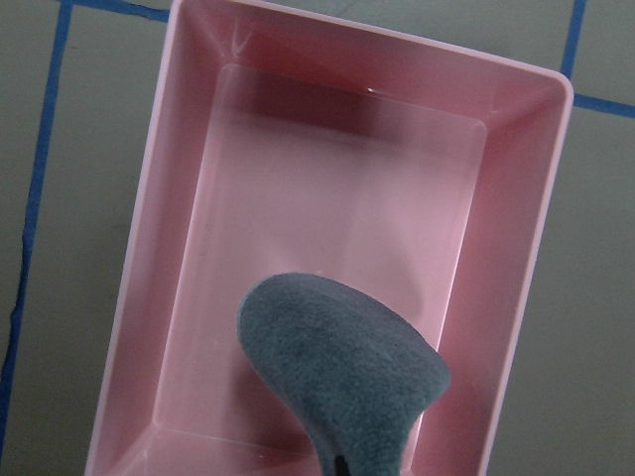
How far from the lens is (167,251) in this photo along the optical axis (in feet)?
1.074

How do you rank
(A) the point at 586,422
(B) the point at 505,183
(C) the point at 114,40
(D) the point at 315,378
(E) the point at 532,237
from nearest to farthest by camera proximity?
(D) the point at 315,378
(E) the point at 532,237
(B) the point at 505,183
(C) the point at 114,40
(A) the point at 586,422

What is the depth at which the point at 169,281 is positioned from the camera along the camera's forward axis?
0.342m

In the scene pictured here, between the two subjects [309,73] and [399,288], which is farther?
[399,288]

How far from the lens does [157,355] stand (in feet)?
1.150

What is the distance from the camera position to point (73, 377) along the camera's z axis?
0.375 meters

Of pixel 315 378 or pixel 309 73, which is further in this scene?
pixel 309 73

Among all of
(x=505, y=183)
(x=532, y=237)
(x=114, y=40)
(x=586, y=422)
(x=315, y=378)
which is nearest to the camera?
(x=315, y=378)

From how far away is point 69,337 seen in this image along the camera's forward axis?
37.3 centimetres

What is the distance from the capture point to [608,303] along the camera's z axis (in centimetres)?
39.5

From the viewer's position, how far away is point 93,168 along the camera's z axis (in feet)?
1.203

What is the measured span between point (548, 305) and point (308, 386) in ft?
0.880

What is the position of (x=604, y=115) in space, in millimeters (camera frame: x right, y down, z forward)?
(241, -102, 385)

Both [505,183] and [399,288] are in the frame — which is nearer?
[505,183]

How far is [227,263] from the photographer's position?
36.8 centimetres

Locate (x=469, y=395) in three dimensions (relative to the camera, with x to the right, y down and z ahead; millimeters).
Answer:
(104, 110, 317)

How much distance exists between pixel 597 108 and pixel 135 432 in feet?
1.472

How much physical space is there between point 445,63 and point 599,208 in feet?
0.672

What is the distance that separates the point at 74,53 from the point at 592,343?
49.2cm

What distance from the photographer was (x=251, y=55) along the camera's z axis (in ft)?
1.105

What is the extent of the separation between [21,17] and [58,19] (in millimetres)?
29

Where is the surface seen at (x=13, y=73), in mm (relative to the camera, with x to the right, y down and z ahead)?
(-241, -128, 360)

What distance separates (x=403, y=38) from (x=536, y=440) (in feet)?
1.148
